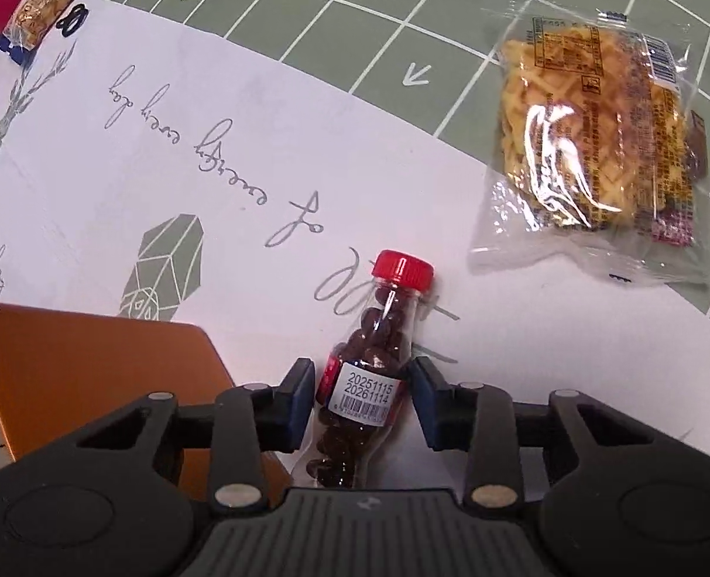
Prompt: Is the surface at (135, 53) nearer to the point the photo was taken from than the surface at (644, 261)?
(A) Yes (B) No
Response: B

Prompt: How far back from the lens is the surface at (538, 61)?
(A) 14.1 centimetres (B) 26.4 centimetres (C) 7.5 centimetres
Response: A

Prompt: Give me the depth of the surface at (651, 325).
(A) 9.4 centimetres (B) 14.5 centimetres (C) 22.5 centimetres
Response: B

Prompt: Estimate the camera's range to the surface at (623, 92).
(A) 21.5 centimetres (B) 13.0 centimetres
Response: B

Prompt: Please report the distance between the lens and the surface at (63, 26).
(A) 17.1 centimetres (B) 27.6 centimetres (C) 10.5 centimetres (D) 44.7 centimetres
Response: B

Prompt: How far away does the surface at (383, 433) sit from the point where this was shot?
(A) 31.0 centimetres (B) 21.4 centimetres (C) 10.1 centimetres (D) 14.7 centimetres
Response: D

